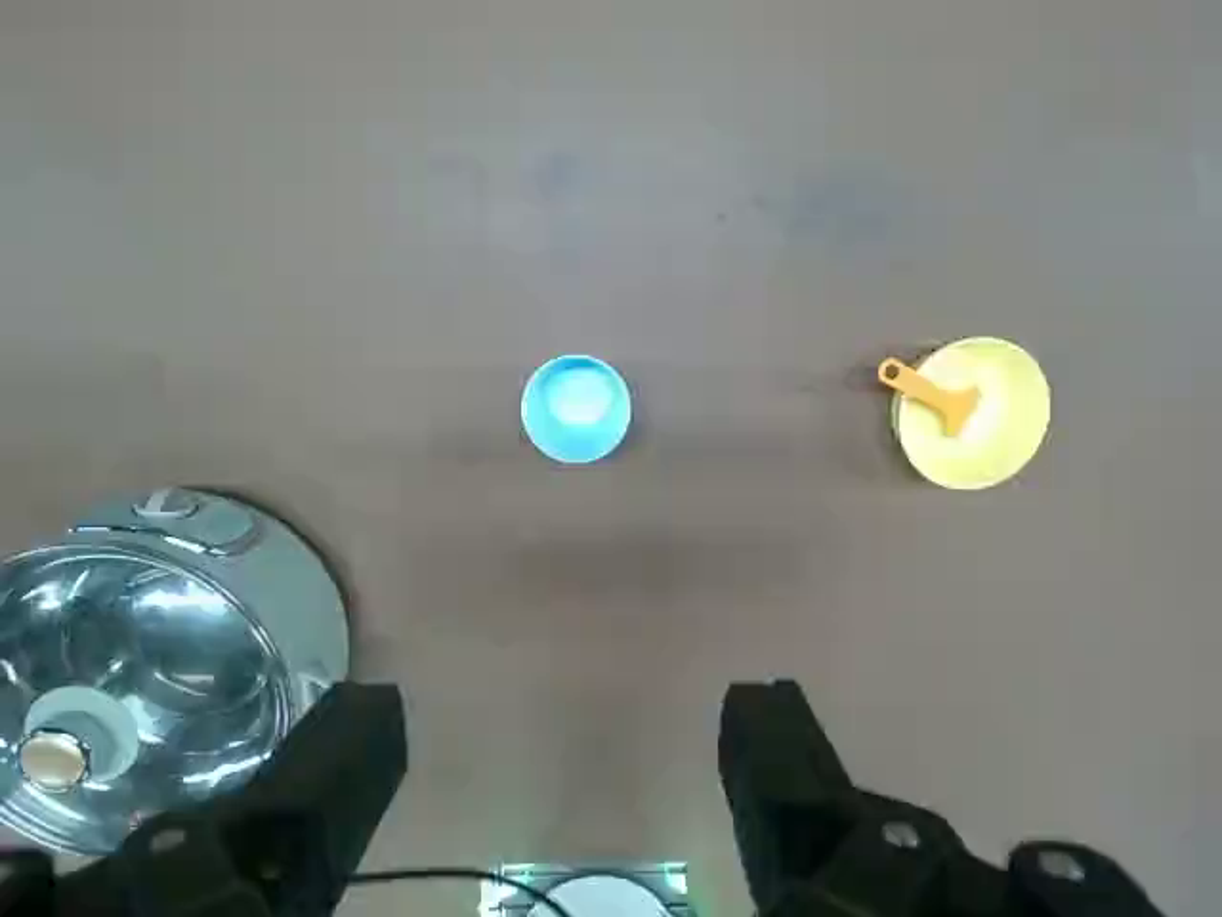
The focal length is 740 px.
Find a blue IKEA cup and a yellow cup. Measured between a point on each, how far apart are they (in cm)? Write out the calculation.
Blue IKEA cup: pixel (575, 409), depth: about 59.1 cm
Yellow cup: pixel (980, 415), depth: about 60.5 cm
Difference in the image plane: about 33.2 cm
Depth difference = 60.5 - 59.1 = 1.4 cm
Total distance = sqrt(difference in the image plane^2 + depth difference^2) = sqrt(33.2^2 + 1.4^2) = 33.2 cm
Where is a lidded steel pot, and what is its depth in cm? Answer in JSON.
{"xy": [155, 658], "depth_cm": 58.9}
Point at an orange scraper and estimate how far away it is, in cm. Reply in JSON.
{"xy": [930, 392], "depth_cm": 57.2}
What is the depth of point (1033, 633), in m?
0.658
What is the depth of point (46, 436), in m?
0.592
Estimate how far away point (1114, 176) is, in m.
0.572
